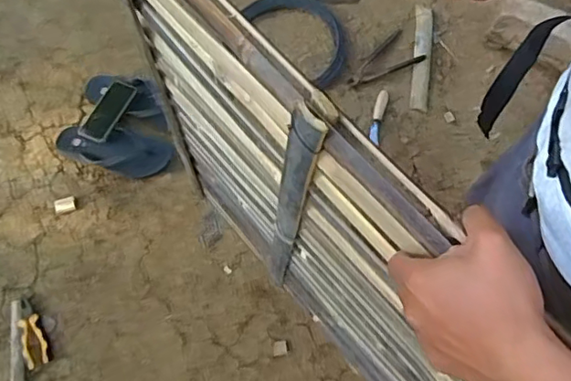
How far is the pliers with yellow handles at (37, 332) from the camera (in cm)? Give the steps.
Edges: (24, 314), (35, 368)
Physical span ≈ 11.7 cm
Span in pixels = √((35 - 24)² + (368 - 314)²) = 55 px
Focal length ≈ 550 px
Distance = focal length · physical span / span in pixels = 550 · 11.7 / 55 = 117.0 cm
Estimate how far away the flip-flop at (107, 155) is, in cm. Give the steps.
Edges: (58, 135), (170, 162)
Physical span ≈ 27.8 cm
Span in pixels = √((170 - 58)² + (162 - 135)²) = 115 px
Distance = focal length · physical span / span in pixels = 550 · 27.8 / 115 = 133.0 cm
